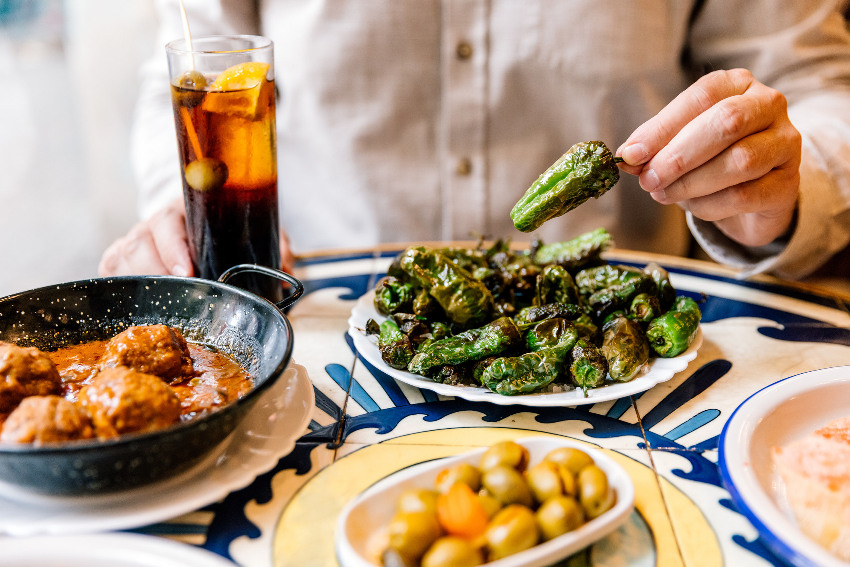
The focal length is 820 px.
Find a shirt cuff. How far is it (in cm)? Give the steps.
Pixel: (784, 247)
Edges: (720, 263), (837, 189)
Size in the image = √((837 − 720)² + (263 − 189)²) = 138 px
True size ≈ 10.6 cm
Distance from the camera = focal length × true size / size in the image = 820 × 10.6 / 138 = 63.0 cm
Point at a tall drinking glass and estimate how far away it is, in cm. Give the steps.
Pixel: (227, 153)
Edges: (217, 36), (242, 286)
Size in the image = √((242 − 217)² + (286 − 36)²) = 251 px
True size ≈ 16.1 cm
Distance from the camera = focal length × true size / size in the image = 820 × 16.1 / 251 = 52.6 cm
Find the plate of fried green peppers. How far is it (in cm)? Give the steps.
Pixel: (527, 323)
Edges: (349, 320), (698, 328)
Size in the image = √((698 − 349)² + (328 − 320)²) = 349 px
True size ≈ 21.3 cm
Distance from the camera = focal length × true size / size in the image = 820 × 21.3 / 349 = 50.0 cm
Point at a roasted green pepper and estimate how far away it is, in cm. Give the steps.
Pixel: (567, 185)
Edges: (513, 223), (610, 153)
Size in the image = √((610 − 513)² + (223 − 153)²) = 120 px
True size ≈ 7.0 cm
Distance from the camera = focal length × true size / size in the image = 820 × 7.0 / 120 = 47.8 cm
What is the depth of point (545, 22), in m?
0.71
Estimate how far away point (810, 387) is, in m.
0.44
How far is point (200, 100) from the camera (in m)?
0.50
